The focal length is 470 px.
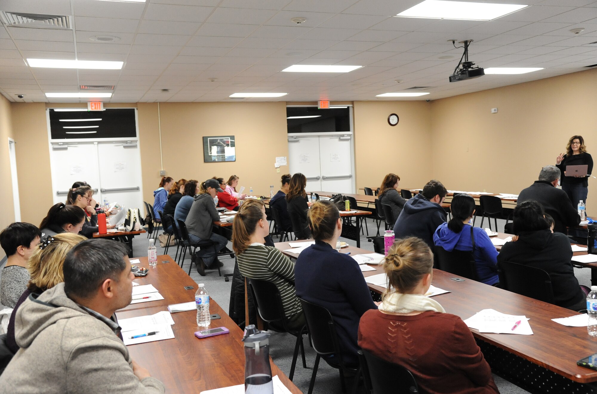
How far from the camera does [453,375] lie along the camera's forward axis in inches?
67.4

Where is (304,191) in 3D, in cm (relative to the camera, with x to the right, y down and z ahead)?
(9, -8, 688)

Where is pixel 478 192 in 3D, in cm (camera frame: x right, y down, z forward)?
(431, -12, 1120)

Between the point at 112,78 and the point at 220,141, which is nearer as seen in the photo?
the point at 112,78

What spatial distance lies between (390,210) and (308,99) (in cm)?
538

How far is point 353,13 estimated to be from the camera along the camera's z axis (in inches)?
184

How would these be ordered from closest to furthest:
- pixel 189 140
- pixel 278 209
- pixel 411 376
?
pixel 411 376, pixel 278 209, pixel 189 140

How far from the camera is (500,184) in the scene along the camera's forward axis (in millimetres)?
11078

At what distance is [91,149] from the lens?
1084cm

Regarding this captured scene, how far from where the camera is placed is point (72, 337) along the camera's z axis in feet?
3.98

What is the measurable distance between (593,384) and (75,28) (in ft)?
16.7

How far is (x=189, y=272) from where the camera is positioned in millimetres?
6441

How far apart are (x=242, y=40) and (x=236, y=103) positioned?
6.12 m

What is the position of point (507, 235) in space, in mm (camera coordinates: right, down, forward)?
(2076, 382, 4664)

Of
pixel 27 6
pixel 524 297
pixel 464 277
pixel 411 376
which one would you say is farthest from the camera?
pixel 27 6

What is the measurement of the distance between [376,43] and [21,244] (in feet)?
15.2

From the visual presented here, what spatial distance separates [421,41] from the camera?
19.4ft

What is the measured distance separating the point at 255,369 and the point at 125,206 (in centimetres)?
1053

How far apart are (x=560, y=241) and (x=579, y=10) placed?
3256 millimetres

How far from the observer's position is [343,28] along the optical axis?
518 cm

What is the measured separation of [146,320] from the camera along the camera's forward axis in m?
2.46

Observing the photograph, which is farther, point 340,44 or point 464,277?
point 340,44

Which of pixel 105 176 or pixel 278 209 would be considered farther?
pixel 105 176
